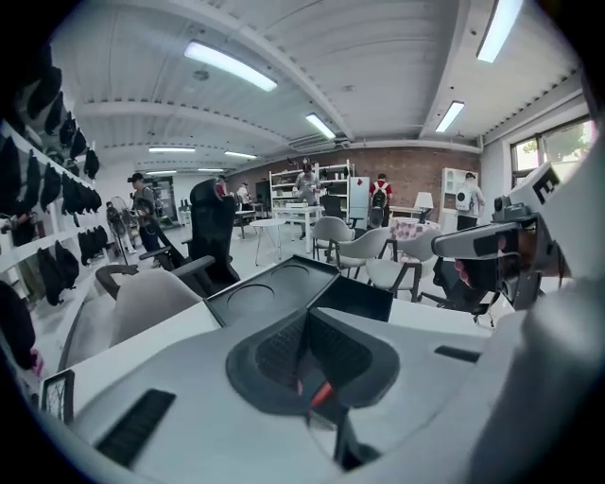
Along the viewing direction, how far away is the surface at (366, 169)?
3.79 m
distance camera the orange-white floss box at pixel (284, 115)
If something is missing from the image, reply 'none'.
none
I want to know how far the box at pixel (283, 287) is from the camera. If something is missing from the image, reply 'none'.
0.26 m
